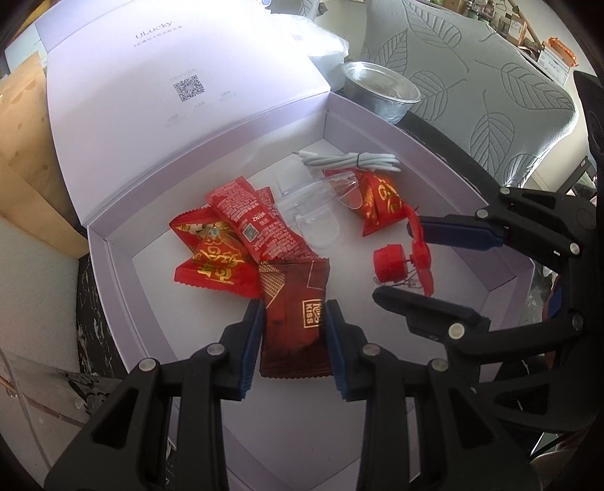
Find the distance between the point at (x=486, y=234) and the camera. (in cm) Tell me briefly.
The camera is separated from the point at (x=486, y=234) by 9cm.
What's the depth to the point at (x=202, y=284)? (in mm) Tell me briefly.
The distance between the lens and the point at (x=202, y=284) is 114mm.
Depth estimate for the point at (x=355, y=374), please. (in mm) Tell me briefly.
The camera is separated from the point at (x=355, y=374) by 68mm.
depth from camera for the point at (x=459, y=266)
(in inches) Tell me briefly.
In this image, the depth of the point at (x=459, y=266) is roughly 6in.
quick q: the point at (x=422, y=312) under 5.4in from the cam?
yes
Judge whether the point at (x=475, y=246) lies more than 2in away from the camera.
yes
